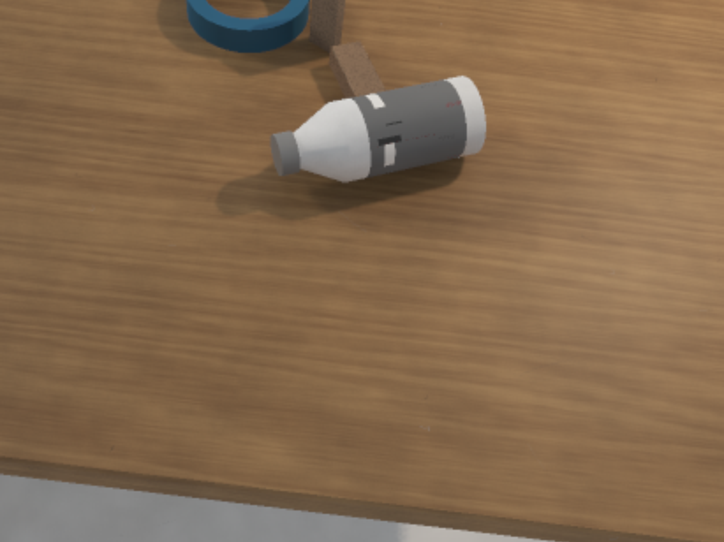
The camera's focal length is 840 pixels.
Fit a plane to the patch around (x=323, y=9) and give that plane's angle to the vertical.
Roughly 0°.
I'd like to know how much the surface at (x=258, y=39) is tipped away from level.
Roughly 89°.
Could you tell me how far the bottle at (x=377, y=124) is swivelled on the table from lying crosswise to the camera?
Roughly 20°.
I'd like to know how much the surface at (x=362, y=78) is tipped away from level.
Roughly 0°.
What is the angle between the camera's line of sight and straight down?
Roughly 33°.
